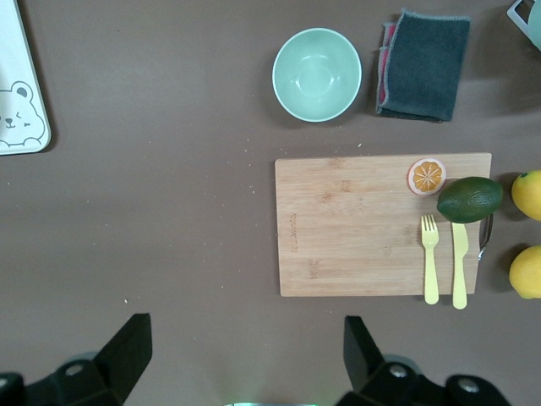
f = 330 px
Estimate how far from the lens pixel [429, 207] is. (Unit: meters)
I'd say 0.514 m.
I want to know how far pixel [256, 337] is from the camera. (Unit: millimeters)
Pixel [256, 337] sits about 613 mm away.
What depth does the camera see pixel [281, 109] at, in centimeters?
Depth: 50.6 cm.
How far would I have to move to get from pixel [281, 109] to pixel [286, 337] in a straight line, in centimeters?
Around 40.9 cm.
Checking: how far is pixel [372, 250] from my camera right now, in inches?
About 21.2 in from the camera.
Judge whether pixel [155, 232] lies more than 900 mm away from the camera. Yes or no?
no
